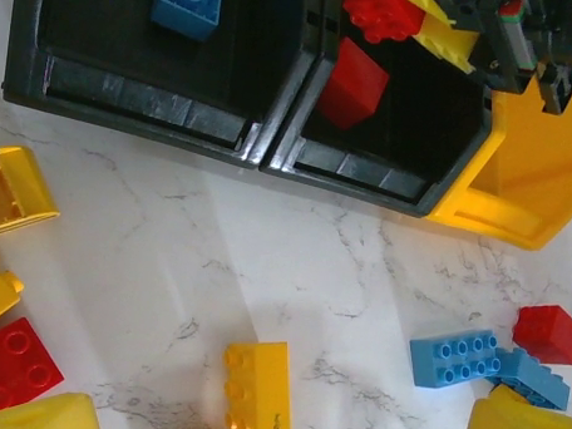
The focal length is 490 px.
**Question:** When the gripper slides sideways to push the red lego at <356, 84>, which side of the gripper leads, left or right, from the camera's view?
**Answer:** right

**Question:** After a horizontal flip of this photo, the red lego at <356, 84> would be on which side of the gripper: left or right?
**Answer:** left

